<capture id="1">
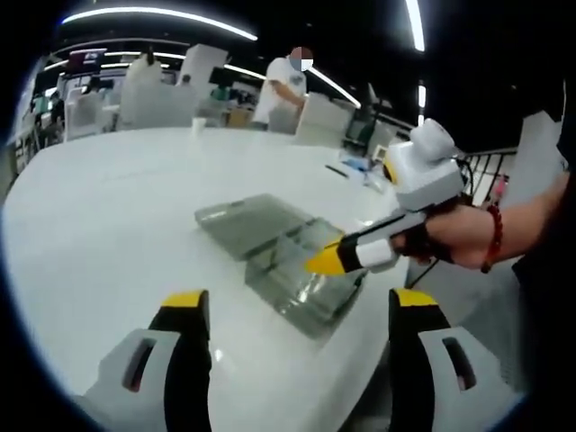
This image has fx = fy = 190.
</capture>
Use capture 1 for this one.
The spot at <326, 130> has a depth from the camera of 139.9 cm.
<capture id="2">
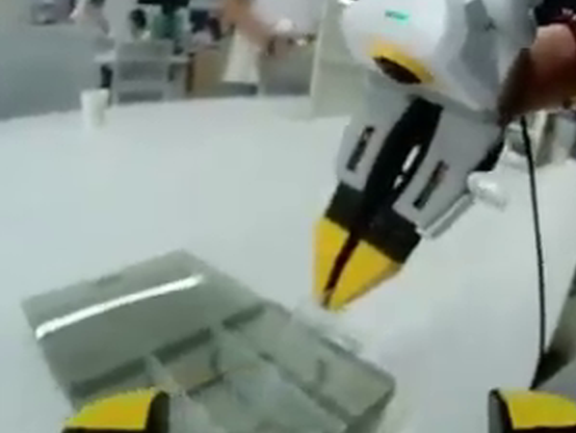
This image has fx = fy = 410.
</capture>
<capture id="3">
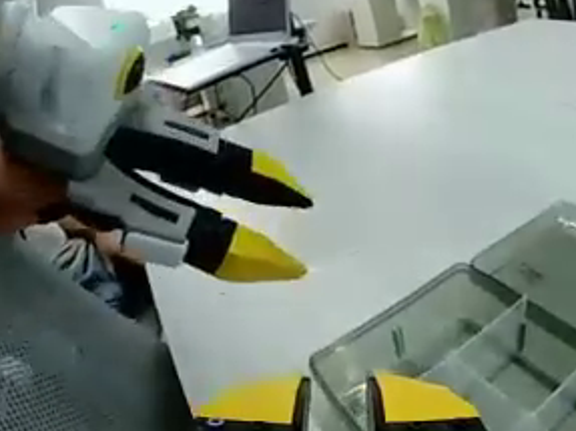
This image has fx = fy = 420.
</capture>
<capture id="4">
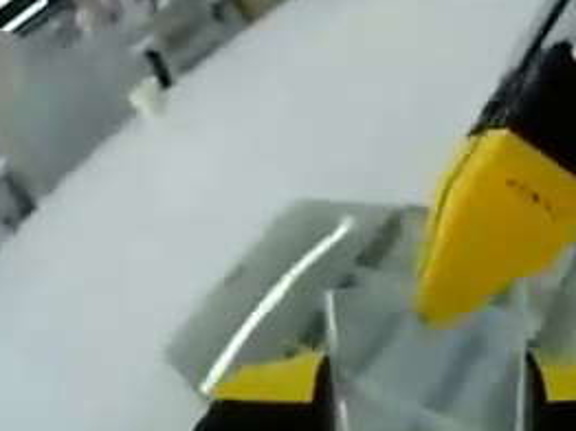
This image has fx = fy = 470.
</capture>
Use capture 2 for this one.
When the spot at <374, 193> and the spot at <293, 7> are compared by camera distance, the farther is the spot at <293, 7>.
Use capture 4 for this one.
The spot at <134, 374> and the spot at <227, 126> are 41.3 cm apart.
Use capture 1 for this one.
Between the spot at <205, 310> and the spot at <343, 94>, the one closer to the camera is the spot at <205, 310>.
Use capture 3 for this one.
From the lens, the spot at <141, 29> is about 17.8 cm away.
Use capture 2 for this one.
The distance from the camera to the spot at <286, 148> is 85.0 cm.
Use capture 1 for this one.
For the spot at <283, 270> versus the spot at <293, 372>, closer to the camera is the spot at <293, 372>.
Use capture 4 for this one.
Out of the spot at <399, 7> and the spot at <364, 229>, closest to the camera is the spot at <364, 229>.
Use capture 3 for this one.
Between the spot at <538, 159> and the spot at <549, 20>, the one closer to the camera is the spot at <538, 159>.
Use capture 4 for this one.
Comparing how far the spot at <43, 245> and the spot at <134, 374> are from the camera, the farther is the spot at <43, 245>.
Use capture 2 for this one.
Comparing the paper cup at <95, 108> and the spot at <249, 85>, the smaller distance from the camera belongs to the paper cup at <95, 108>.
